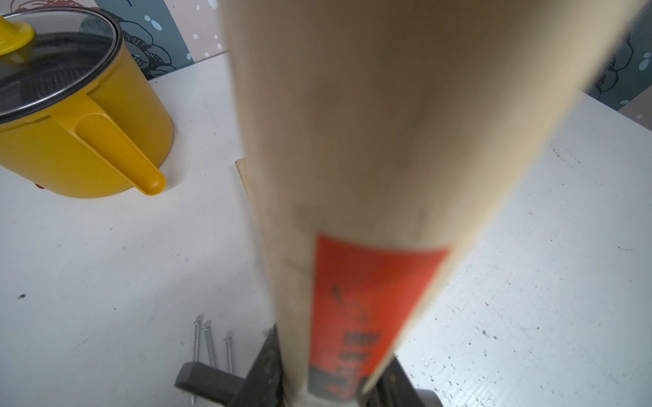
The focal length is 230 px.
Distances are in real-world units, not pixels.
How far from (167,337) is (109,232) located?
0.138 metres

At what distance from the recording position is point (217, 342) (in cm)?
21.2

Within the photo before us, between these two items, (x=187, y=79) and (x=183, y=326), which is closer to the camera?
(x=183, y=326)

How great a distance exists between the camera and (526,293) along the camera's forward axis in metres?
0.237

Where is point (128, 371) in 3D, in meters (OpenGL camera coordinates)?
(-0.172, -0.142, -0.200)

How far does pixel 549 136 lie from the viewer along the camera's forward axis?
33.1cm

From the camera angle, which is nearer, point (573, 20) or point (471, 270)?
point (573, 20)

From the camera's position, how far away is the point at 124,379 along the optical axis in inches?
7.77

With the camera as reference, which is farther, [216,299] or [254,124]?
[216,299]

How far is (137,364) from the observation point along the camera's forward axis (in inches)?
7.98

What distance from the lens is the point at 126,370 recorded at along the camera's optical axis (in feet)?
0.658

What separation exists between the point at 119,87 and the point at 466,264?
1.289ft

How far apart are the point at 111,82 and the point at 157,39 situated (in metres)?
0.253

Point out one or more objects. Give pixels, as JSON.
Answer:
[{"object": "orange label", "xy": [374, 299]}]

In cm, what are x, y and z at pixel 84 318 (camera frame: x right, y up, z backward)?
(-23.0, -10.8, -21.9)

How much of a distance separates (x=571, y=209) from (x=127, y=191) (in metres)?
0.552

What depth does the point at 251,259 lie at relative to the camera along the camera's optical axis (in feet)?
0.815

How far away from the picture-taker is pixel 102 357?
0.671 feet
